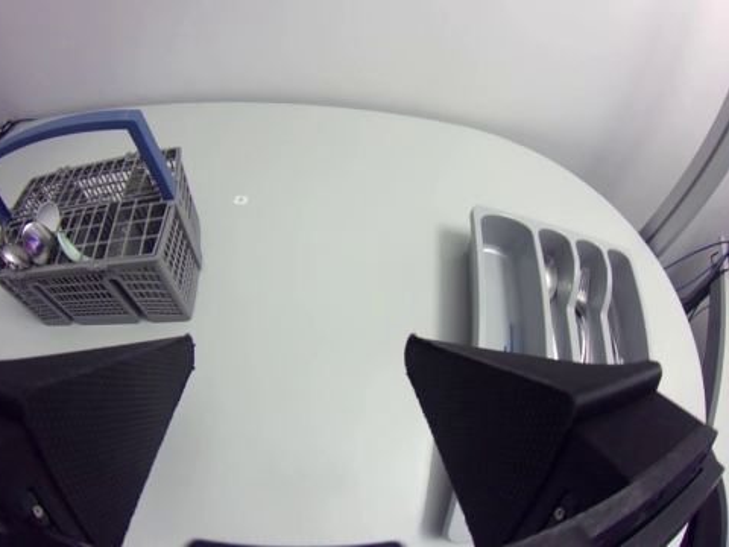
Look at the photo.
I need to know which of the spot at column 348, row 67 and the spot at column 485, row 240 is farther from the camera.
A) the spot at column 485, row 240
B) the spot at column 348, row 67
B
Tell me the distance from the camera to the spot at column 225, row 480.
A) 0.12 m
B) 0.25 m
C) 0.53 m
B
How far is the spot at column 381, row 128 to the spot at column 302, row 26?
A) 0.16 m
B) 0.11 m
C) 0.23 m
C
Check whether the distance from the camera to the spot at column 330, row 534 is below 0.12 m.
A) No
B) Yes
A
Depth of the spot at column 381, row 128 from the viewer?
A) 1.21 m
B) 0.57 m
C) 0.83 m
B
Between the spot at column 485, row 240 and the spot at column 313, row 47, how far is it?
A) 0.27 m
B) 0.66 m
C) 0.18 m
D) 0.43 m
D
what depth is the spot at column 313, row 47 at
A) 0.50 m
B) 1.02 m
A
